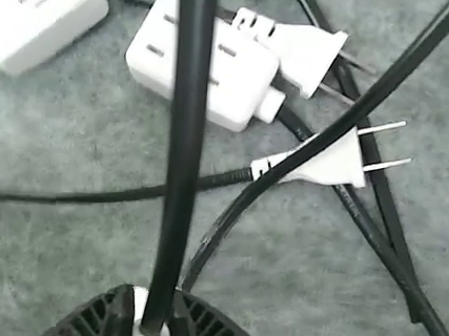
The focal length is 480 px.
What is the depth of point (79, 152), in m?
0.189
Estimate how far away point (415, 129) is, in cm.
17.2
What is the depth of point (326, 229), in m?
0.173
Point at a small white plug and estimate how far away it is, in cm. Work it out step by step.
Pixel: (307, 49)
Endpoints: (237, 12), (330, 68)
Size in the image = √((330 - 237)² + (68 - 12)²) = 109 px
Actual size ≈ 3.8 cm
Distance from the camera = focal length × actual size / size in the image = 480 × 3.8 / 109 = 16.7 cm
